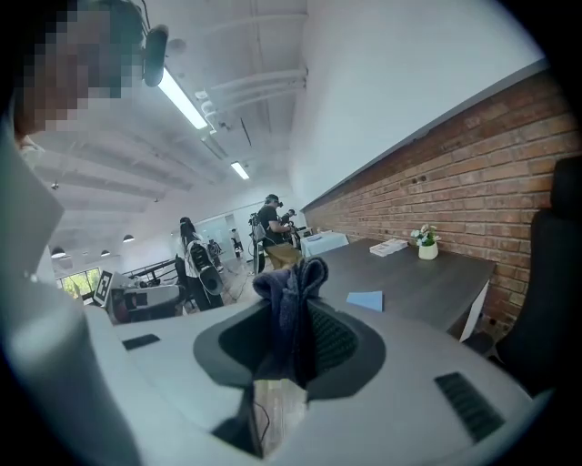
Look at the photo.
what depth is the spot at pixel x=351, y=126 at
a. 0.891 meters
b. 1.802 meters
a
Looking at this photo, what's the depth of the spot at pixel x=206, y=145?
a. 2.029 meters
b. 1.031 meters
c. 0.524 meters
a
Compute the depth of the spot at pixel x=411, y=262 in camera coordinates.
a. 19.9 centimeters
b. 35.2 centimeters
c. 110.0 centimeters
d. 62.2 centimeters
d
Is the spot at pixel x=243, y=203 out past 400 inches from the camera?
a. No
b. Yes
a
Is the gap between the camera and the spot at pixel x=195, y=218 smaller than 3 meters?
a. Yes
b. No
b
